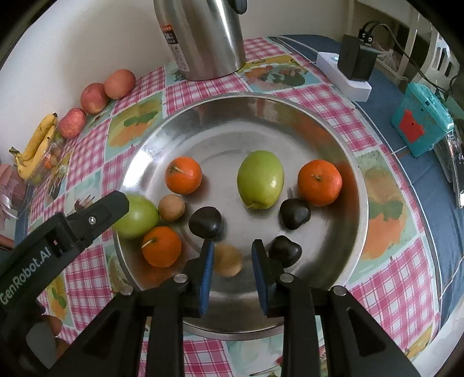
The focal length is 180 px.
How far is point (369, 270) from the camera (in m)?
0.12
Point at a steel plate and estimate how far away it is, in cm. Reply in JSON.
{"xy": [290, 106], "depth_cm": 15.8}
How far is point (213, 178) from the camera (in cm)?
18.0
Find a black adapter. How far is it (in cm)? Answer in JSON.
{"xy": [349, 68], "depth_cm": 15.4}
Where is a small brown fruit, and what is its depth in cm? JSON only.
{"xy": [172, 207], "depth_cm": 15.3}
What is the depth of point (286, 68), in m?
0.23
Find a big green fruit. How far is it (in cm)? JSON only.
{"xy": [136, 216], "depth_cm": 13.4}
